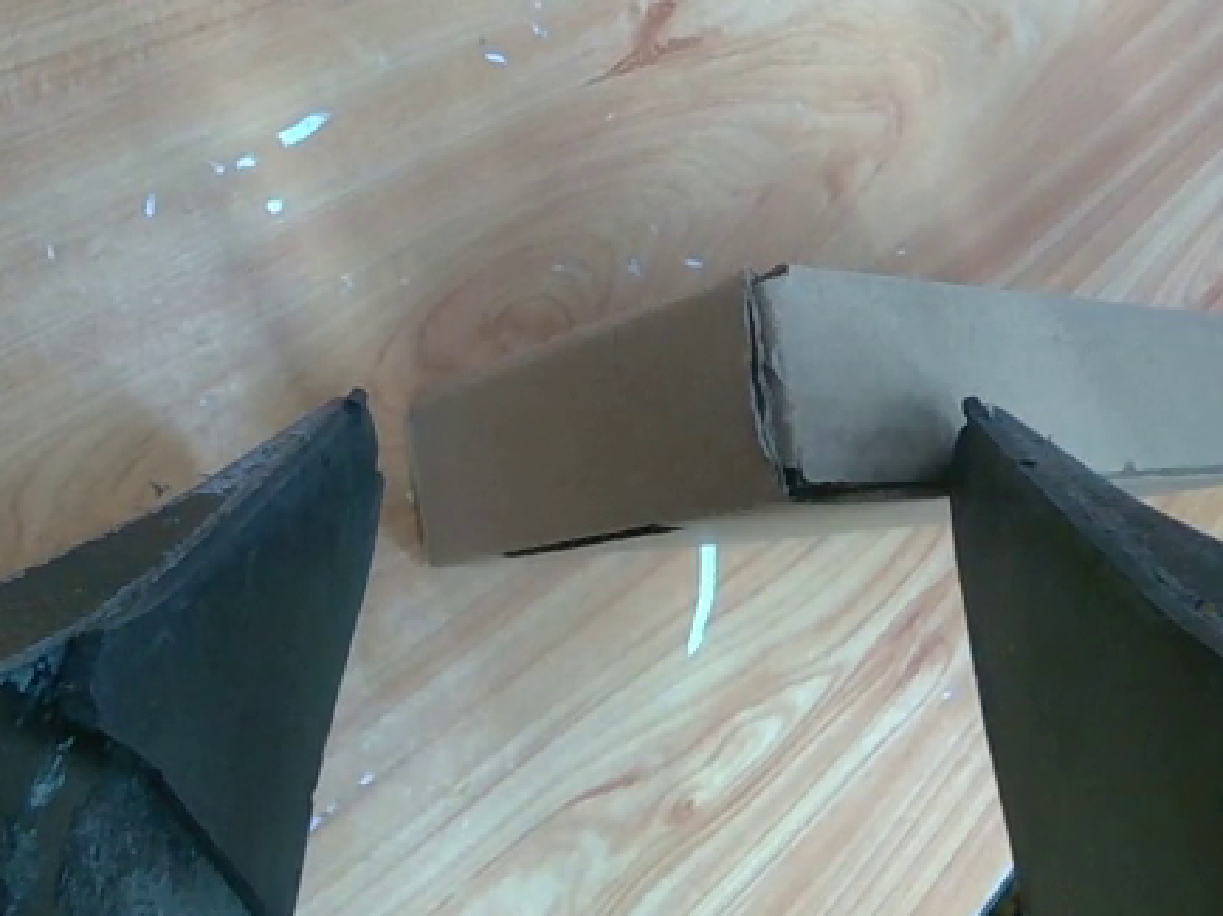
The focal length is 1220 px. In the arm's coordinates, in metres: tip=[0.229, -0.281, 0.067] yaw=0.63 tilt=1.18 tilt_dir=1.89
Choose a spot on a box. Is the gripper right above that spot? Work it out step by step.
Box: at (745, 415)
Where the gripper would land: (661, 429)
Gap right in the image ≈ -0.004 m
Gap up in the image ≈ 0.000 m
Image right, in the arm's axes = (cos(yaw), sin(yaw)) = (cos(0.63), sin(0.63)) = (0.808, 0.589)
Image up, in the arm's axes = (-sin(yaw), cos(yaw)) = (-0.589, 0.808)
Move = gap right * image right + gap up * image up = -0.004 * (0.808, 0.589) + 0.000 * (-0.589, 0.808) = (-0.003, -0.002) m
Target = tip + move = (0.229, -0.281) + (-0.003, -0.002) = (0.226, -0.283) m
Length of the move = sqrt((-0.003)^2 + (-0.002)^2) = 0.004 m
Lined up (within 0.02 m)? 0.004 < 0.02, so yes
